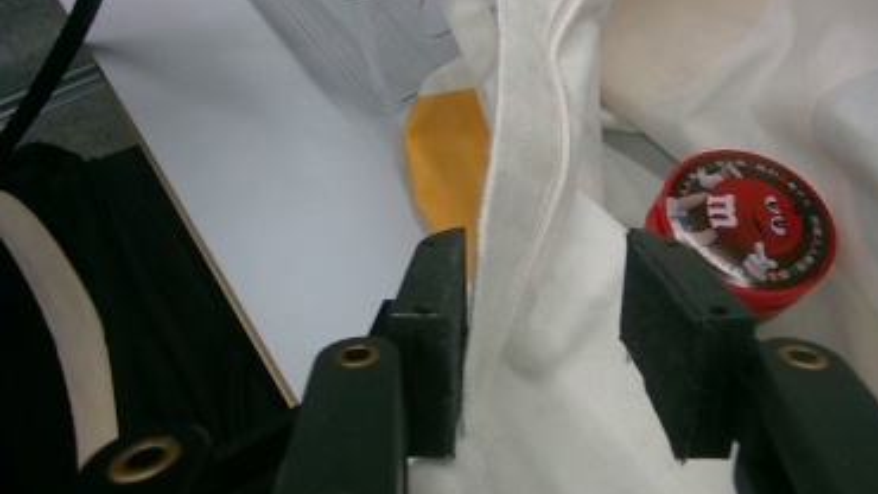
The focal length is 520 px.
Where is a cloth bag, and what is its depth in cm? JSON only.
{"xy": [812, 60], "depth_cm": 22.5}
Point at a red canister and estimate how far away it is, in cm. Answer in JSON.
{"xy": [739, 207], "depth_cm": 18.7}
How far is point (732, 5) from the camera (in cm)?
23.9
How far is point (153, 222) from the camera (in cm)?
35.7
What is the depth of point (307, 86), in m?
0.315
